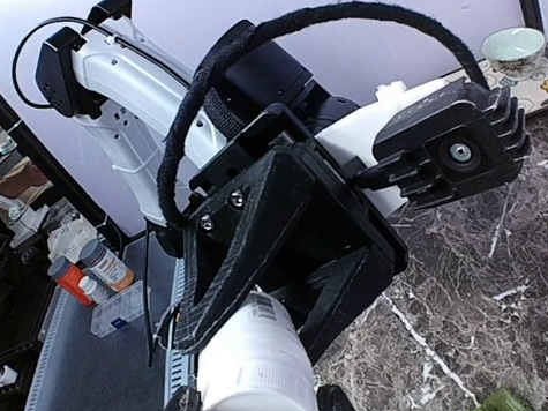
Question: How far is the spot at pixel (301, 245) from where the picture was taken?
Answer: The depth is 0.176m.

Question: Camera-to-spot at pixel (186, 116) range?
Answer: About 0.151m.

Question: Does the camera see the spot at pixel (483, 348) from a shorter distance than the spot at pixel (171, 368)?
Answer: Yes

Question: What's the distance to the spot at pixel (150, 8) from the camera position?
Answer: 0.590m or so.

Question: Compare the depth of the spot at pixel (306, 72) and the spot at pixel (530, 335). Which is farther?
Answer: The spot at pixel (530, 335) is the more distant one.

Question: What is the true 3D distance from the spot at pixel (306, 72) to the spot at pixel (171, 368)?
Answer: 0.448m

